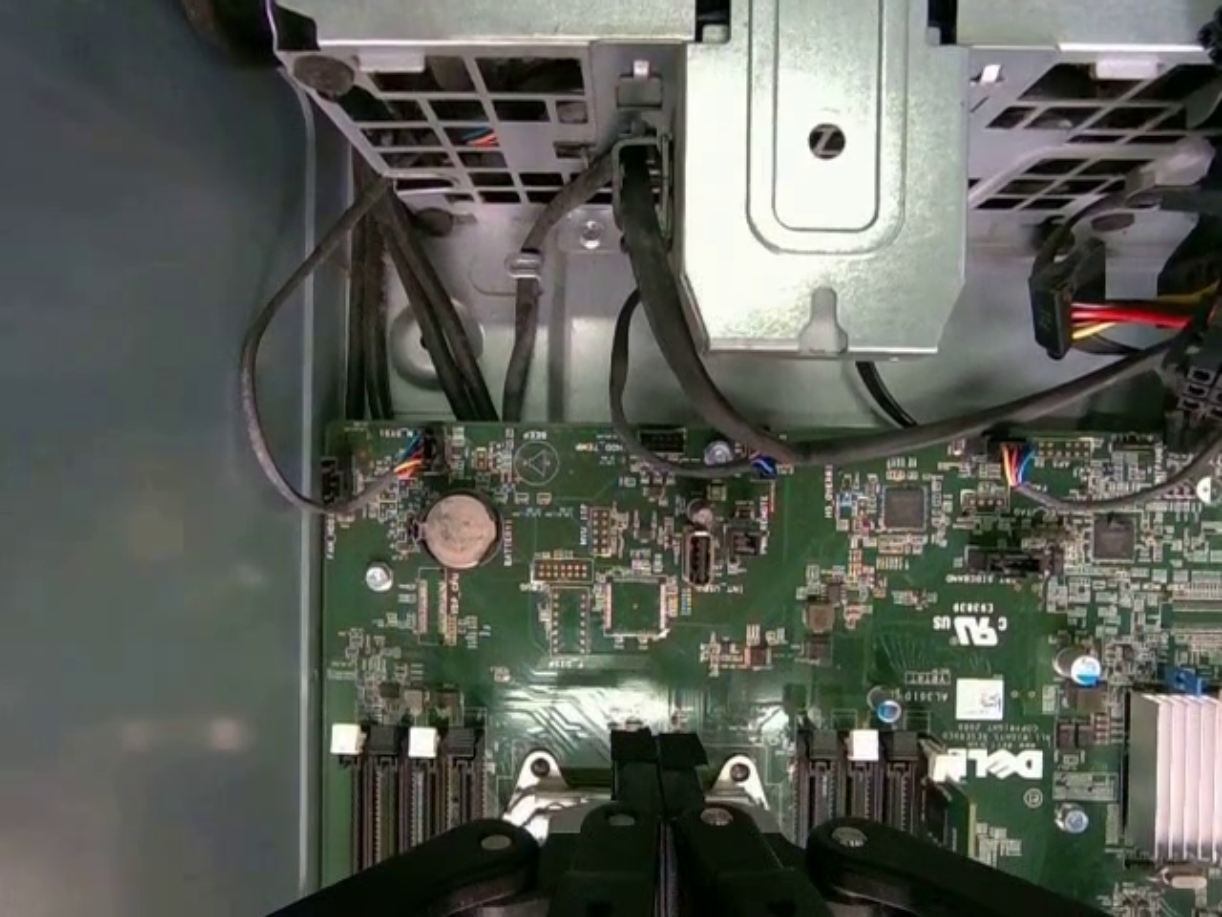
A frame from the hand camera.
Would a finger opening of 41 millimetres be wide enough for the coin battery?
Answer:
Yes
Look at the coin battery: is the finned heatsink to its left or its right in the photo?
Answer:
right
With respect to the coin battery, does the finned heatsink appear down or up in the frame?
Answer:
down
